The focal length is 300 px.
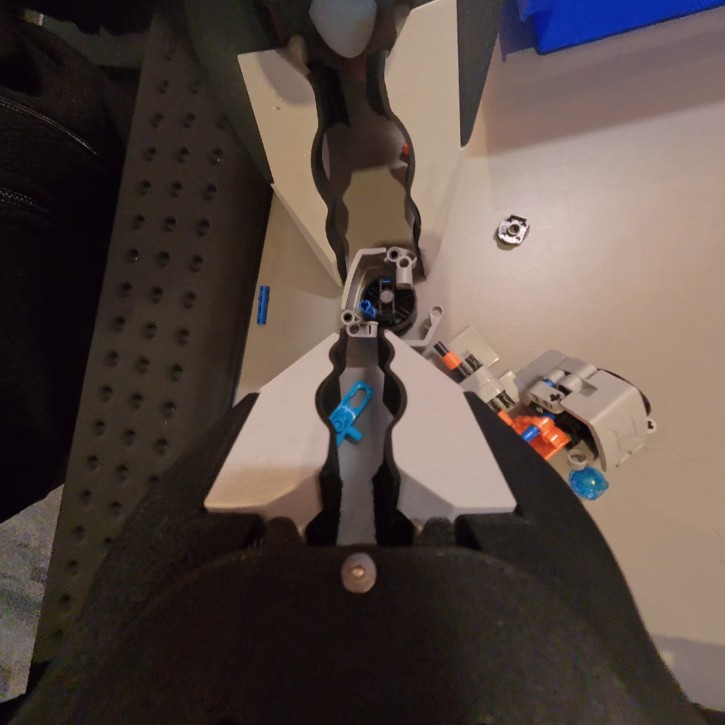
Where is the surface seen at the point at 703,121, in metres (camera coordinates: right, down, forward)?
(0.173, -0.122, 0.155)

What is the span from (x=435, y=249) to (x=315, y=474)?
0.426 feet

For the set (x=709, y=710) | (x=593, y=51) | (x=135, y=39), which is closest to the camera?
(x=709, y=710)

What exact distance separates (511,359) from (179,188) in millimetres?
221

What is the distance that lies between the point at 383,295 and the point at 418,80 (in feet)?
0.266

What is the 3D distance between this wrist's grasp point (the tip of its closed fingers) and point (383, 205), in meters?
0.086

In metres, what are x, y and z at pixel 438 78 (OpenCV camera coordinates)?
(0.026, -0.098, 0.105)

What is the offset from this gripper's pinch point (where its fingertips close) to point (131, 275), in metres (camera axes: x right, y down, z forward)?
(-0.142, -0.039, 0.035)

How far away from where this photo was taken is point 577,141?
16.5cm

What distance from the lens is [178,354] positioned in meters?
0.178

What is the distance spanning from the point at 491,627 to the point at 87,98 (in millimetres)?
313

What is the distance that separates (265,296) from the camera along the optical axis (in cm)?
18.9

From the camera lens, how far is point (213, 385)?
0.592ft

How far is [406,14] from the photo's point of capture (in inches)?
3.96

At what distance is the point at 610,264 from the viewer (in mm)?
160

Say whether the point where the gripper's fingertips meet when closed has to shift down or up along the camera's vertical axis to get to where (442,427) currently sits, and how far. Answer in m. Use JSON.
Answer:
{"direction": "down", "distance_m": 0.032}

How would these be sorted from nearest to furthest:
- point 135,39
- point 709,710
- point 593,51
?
point 709,710 < point 593,51 < point 135,39

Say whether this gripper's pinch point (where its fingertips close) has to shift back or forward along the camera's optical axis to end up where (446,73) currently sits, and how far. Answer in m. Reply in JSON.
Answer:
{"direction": "back", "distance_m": 0.049}

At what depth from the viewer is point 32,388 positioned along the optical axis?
17.5cm

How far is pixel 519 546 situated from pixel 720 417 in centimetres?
17.2

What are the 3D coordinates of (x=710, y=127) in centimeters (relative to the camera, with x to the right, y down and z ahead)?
(17.6, -11.9, 15.4)

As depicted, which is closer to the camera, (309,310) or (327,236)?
(327,236)

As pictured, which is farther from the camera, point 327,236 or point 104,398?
point 104,398

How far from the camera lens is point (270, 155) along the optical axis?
12.5 cm

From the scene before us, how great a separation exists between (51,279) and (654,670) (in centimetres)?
26.6

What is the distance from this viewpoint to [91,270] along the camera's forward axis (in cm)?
19.1

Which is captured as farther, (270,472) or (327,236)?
(327,236)
